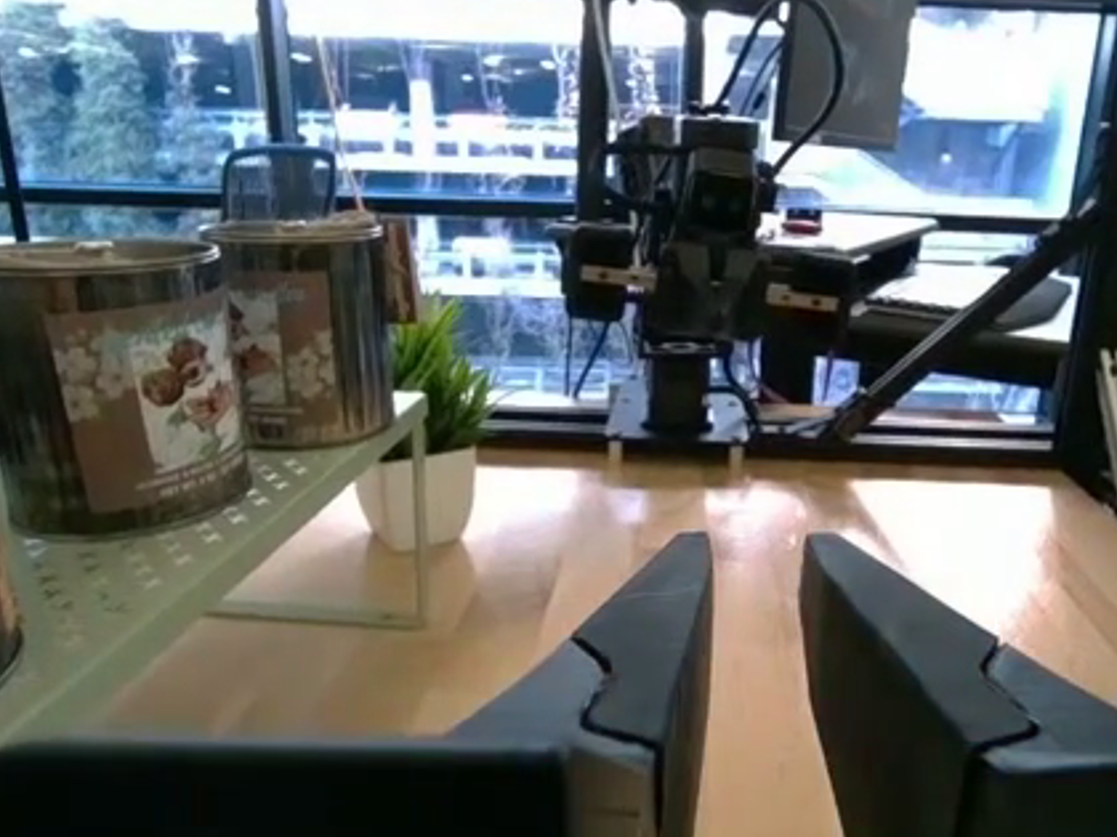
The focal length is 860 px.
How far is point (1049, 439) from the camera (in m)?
0.803
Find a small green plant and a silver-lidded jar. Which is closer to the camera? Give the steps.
Small green plant: pixel (437, 373), depth ≈ 55.5 cm
Silver-lidded jar: pixel (307, 267), depth ≈ 35.4 cm
Compare the depths: 35.4 < 55.5
Closer to the camera: silver-lidded jar
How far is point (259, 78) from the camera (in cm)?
332.2
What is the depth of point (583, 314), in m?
0.586
